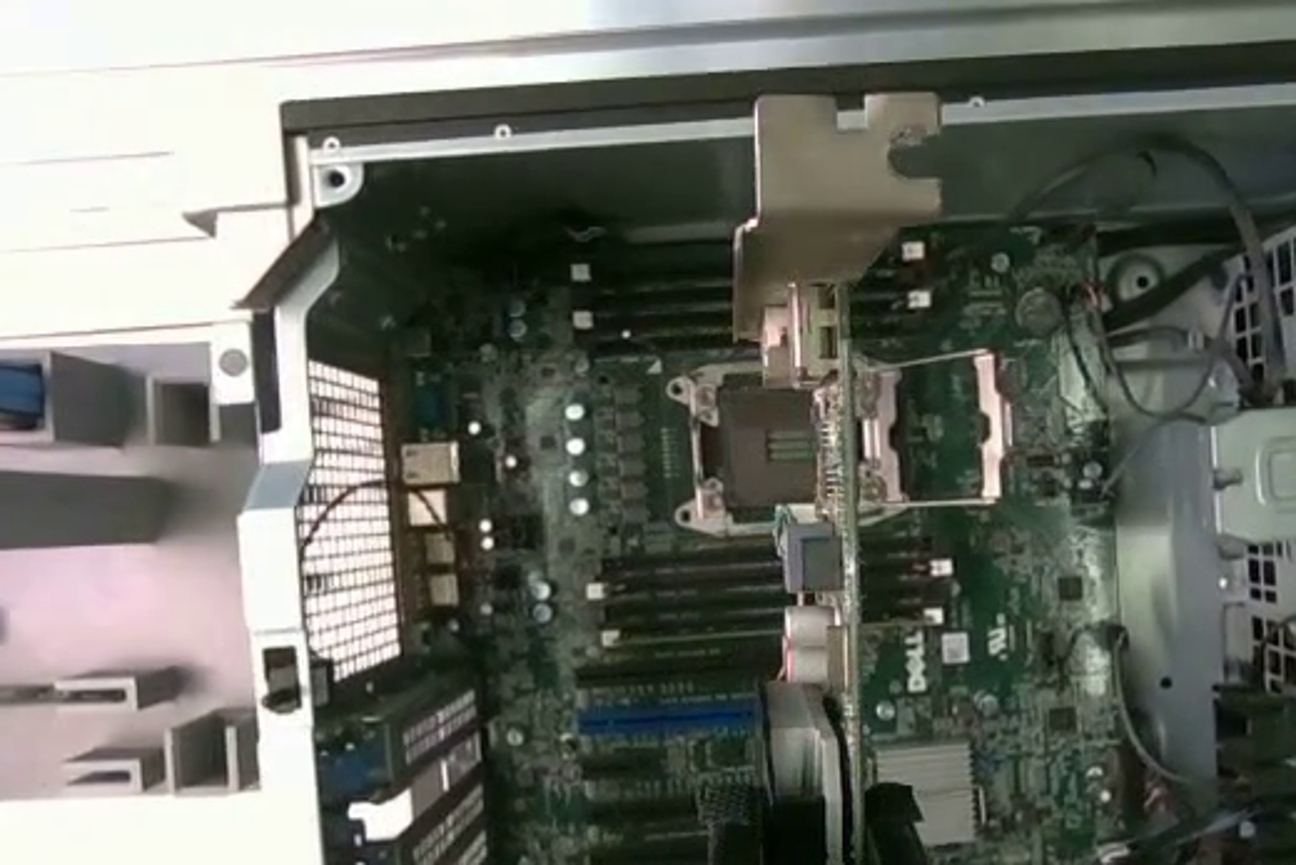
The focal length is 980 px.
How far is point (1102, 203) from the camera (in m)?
0.405
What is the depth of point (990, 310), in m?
0.434
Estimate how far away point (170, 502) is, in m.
0.447
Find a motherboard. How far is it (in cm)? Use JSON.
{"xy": [634, 467], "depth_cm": 42.5}
